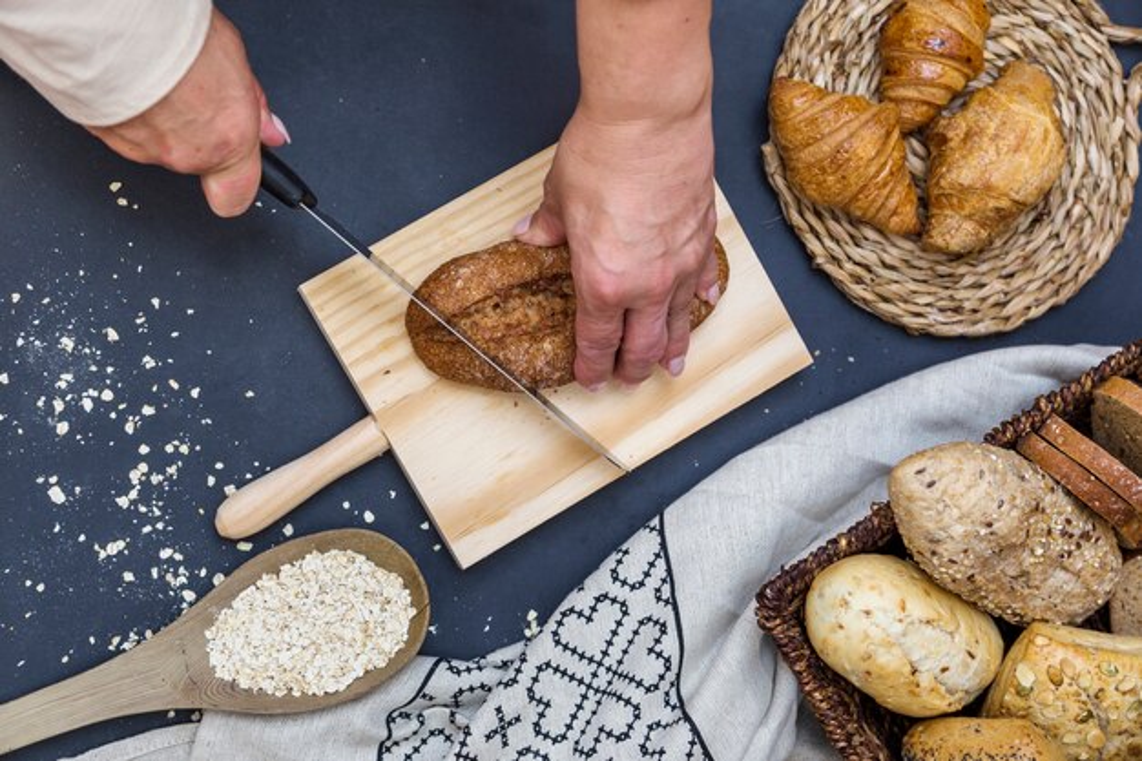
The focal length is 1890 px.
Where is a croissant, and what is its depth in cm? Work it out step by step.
Location: (993, 161)
Opposite edges: (942, 250), (1042, 72)
Size in pixels = √((1042 - 942)² + (250 - 72)²) = 204 px
True size ≈ 12.4 cm
Depth = focal length · true size / size in pixels = 1890 · 12.4 / 204 = 114.9 cm
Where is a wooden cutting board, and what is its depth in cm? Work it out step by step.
Location: (509, 433)
Opposite edges: (349, 375), (809, 364)
Size in pixels = √((809 - 349)² + (375 - 364)²) = 460 px
True size ≈ 28.2 cm
Depth = focal length · true size / size in pixels = 1890 · 28.2 / 460 = 115.9 cm
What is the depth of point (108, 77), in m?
0.924
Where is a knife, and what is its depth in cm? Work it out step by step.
Location: (309, 203)
Opposite edges: (261, 163), (626, 469)
Size in pixels = √((626 - 261)² + (469 - 163)²) = 476 px
True size ≈ 27.1 cm
Depth = focal length · true size / size in pixels = 1890 · 27.1 / 476 = 107.6 cm
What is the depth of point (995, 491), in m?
1.023
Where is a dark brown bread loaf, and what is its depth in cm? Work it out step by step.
Location: (511, 314)
Opposite edges: (405, 325), (726, 281)
Size in pixels = √((726 - 405)² + (325 - 281)²) = 324 px
True size ≈ 19.3 cm
Depth = focal length · true size / size in pixels = 1890 · 19.3 / 324 = 112.6 cm
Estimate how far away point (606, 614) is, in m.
1.147
